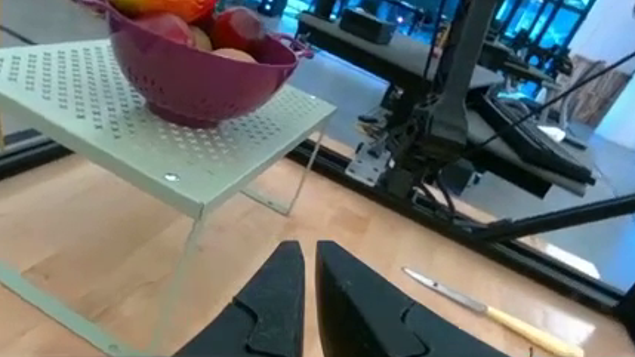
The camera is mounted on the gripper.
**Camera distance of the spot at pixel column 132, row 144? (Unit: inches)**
Around 11.9 inches.

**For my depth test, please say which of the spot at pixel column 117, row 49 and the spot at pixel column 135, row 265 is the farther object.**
The spot at pixel column 135, row 265.

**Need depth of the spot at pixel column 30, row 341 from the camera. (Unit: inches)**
Around 12.4 inches.

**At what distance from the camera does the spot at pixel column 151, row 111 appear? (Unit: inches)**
Around 14.0 inches.

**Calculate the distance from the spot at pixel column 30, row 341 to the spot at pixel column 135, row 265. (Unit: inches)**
Around 4.7 inches.

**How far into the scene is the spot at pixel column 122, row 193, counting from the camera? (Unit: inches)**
Around 20.0 inches.

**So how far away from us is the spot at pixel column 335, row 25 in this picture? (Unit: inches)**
Around 49.0 inches.

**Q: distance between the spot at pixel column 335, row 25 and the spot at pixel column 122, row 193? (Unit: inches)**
Around 34.8 inches.

